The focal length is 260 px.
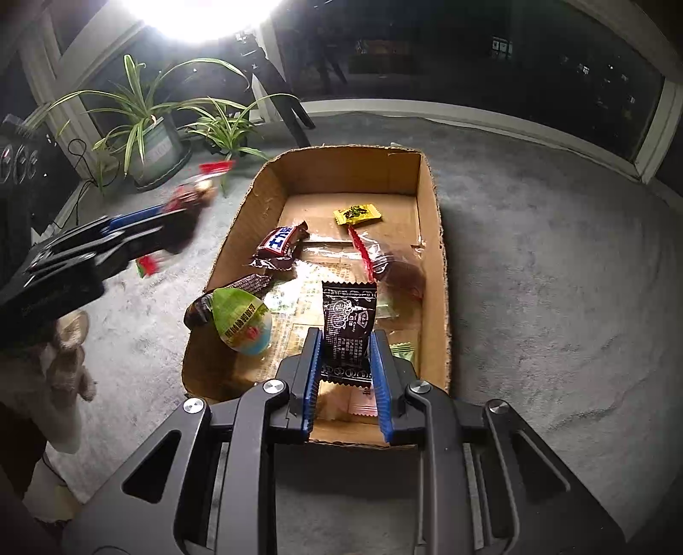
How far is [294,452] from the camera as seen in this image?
0.170 meters

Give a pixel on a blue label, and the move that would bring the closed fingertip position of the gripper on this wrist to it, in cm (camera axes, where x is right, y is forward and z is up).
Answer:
(280, 248), offset (-5.3, 8.5, 5.5)

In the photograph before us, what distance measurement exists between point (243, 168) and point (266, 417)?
392 millimetres

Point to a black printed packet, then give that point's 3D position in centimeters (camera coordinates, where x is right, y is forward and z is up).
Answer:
(348, 316), at (0.3, 12.3, -2.2)

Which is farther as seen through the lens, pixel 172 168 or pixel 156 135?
pixel 172 168

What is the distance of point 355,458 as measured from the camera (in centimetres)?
16.4

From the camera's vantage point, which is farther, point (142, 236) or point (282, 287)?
point (282, 287)

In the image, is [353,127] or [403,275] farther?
[353,127]

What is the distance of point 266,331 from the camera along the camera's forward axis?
7.01 inches

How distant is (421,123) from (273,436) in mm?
470

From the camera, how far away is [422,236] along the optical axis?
0.251 metres

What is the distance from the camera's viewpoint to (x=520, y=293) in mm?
217

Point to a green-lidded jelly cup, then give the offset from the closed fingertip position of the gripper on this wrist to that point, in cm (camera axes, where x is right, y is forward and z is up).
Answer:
(243, 327), offset (-6.6, 3.4, -0.1)

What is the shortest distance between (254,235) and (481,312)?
0.747 ft

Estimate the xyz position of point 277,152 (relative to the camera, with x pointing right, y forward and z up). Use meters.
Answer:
(-0.103, 0.383, 0.188)

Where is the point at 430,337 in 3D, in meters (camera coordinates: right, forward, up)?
(0.064, 0.180, -0.049)

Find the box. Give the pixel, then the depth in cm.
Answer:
(436, 256), 19.1 cm

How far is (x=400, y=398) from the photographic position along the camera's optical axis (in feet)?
0.236

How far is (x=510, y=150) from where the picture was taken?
33.9 centimetres

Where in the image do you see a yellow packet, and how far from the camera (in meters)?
(357, 214), 0.267 meters

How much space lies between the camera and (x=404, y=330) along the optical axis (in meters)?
0.211

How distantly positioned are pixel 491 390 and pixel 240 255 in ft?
0.817

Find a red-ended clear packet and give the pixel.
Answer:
(384, 265)
